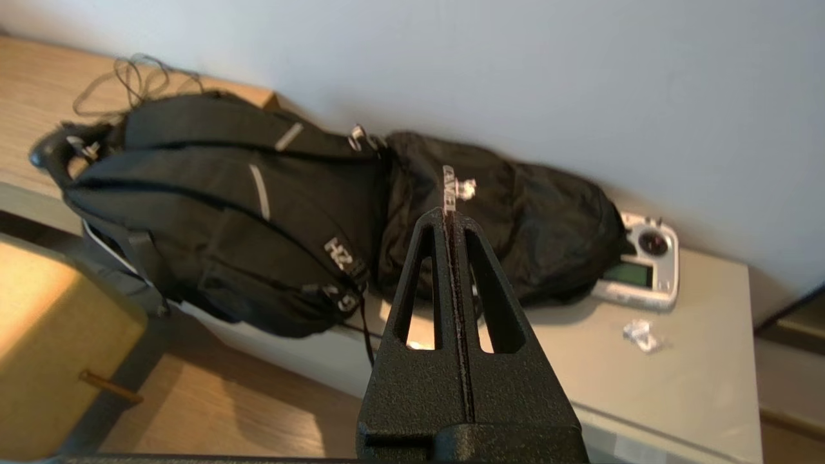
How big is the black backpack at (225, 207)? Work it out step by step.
Physical size ≈ 52.7 cm
Edge pixels: (42, 161), (376, 245)
Size in the image = √((376 - 42)² + (245 - 161)²) = 344 px
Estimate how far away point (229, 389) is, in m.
1.125
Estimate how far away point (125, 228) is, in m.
0.515
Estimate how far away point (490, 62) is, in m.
0.591
